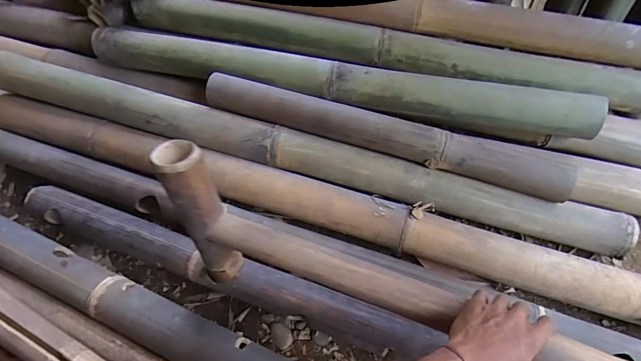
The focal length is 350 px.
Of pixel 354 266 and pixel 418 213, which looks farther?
pixel 418 213

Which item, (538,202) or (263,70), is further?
(263,70)

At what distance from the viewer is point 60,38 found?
0.910m

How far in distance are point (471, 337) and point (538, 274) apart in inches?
10.79

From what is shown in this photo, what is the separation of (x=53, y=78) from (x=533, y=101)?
2.997 feet

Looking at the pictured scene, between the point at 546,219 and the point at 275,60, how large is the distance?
1.857 ft

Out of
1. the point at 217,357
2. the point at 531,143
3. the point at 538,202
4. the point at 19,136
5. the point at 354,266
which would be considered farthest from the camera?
the point at 19,136

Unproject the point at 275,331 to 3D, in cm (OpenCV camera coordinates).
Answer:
(-7.6, 26.2, 60.5)

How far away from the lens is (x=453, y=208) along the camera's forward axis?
618 millimetres

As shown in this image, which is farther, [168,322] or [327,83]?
[327,83]

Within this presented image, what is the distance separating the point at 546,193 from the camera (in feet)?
1.837

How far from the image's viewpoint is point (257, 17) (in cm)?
74.1

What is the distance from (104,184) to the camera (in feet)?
2.326

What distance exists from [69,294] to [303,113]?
48.6cm

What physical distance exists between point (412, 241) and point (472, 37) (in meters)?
0.426

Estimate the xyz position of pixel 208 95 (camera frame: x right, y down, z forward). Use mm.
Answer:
(-211, -162, 700)

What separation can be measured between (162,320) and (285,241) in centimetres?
25.2

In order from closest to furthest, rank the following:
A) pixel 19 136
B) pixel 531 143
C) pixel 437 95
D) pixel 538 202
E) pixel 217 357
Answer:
pixel 217 357 < pixel 538 202 < pixel 437 95 < pixel 531 143 < pixel 19 136

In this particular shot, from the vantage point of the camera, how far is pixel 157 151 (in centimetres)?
43.4

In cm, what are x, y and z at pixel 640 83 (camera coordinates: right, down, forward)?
(58.0, -17.6, 60.2)

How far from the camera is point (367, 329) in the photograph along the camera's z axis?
1.708 feet

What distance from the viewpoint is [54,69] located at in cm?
74.7

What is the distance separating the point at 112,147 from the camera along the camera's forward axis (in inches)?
28.84
